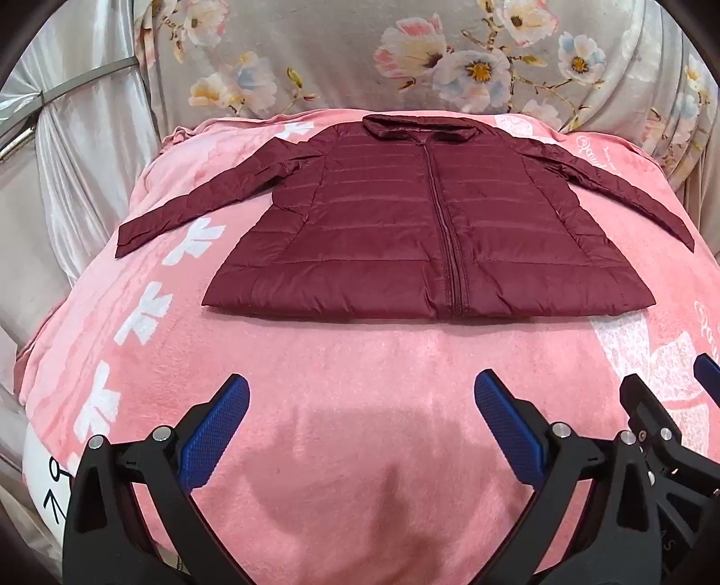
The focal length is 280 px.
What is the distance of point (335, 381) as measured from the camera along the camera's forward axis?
206 mm

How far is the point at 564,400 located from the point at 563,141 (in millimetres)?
744

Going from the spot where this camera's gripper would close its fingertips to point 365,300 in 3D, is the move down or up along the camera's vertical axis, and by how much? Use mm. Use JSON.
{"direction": "up", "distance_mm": 27}

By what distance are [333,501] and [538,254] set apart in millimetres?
280

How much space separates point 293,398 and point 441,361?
0.392ft

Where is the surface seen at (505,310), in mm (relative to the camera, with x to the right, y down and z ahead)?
(119, 16, 204)

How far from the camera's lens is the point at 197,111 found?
0.60 metres

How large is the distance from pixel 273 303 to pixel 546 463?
22.9 cm

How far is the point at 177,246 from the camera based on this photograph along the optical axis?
366mm

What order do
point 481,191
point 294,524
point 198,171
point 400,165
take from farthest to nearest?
point 198,171 → point 400,165 → point 481,191 → point 294,524

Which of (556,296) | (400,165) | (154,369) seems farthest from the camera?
(400,165)

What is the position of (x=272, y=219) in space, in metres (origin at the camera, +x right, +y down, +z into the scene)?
(-0.115, -0.095, 0.346)

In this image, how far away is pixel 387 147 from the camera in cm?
47.9

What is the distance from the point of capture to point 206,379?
0.21 metres

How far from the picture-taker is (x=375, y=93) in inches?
22.83

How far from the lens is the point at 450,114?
559 mm

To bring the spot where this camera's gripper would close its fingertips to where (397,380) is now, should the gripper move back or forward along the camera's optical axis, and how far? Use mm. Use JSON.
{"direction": "forward", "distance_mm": 70}

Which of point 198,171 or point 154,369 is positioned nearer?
point 154,369

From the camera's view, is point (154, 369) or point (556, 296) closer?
point (556, 296)

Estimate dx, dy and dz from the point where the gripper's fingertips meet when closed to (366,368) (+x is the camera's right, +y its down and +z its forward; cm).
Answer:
(0.5, 2.6, 8.1)

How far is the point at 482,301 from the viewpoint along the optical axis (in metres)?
0.21

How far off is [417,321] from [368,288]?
0.05 m

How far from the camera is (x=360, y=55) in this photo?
0.48 meters

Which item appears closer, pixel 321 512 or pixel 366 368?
pixel 321 512

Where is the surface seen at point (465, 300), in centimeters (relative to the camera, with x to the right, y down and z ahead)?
(8.4, 0.8, 20.8)

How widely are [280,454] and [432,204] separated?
0.32 m

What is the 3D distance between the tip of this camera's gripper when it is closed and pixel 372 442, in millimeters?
81
